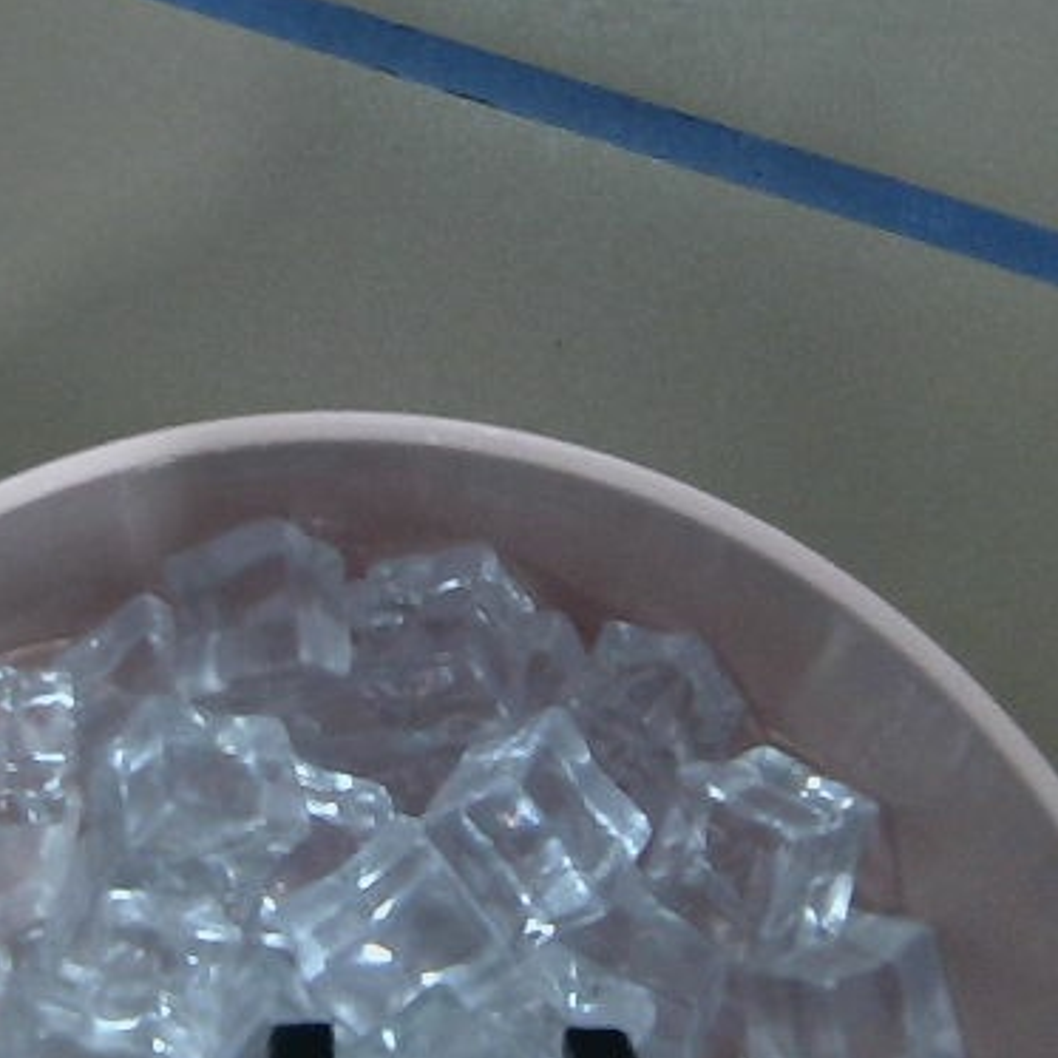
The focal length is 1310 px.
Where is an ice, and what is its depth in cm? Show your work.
Location: (526, 818)
Edge pixels: (474, 744), (599, 905)
Apparent span = √((599 - 474)² + (905 - 744)²) = 204 px
True span ≈ 2.9 cm
Depth = focal length · true span / apparent span = 1310 · 2.9 / 204 = 18.6 cm
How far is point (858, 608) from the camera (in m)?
0.151
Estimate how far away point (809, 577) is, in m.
0.151
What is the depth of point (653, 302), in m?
0.252
